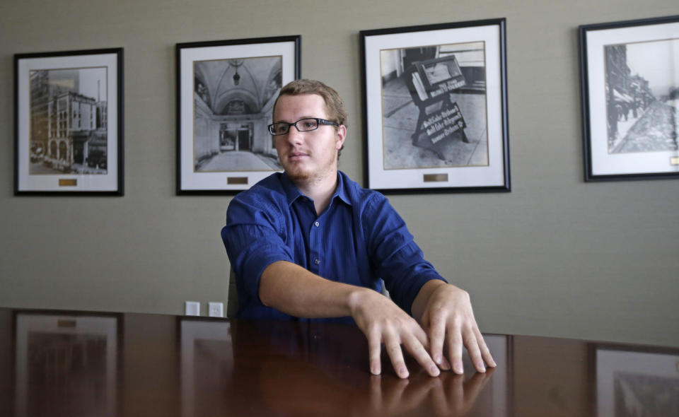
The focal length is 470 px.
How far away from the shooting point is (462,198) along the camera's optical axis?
98.5 inches

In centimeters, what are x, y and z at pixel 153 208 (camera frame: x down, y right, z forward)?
(0, -112, 284)

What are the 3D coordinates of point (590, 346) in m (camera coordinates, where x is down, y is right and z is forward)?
(0.27, 0.49, 0.91)

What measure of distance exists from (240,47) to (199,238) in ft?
3.74

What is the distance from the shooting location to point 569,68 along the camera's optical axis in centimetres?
239

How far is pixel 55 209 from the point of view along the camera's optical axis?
2.97m

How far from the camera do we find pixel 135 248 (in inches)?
113

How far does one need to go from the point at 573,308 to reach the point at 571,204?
526 mm

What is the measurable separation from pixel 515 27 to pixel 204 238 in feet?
6.78

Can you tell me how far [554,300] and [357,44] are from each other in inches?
67.7

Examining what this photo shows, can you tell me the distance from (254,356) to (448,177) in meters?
1.86

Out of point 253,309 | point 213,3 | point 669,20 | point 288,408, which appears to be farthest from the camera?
point 213,3

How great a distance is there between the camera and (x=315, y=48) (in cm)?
266

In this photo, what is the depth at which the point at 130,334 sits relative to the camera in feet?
3.39

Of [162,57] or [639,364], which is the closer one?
[639,364]

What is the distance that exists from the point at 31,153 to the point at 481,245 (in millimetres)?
2802

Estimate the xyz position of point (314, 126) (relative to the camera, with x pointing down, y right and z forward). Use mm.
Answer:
(-256, -79, 1476)

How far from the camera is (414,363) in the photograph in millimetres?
806

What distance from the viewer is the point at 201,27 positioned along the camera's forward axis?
2.79 metres

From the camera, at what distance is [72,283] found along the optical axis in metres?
2.95

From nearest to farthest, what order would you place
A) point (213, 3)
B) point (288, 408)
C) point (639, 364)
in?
point (288, 408) < point (639, 364) < point (213, 3)

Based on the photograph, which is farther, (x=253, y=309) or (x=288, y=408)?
(x=253, y=309)

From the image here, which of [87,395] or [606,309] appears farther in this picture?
[606,309]
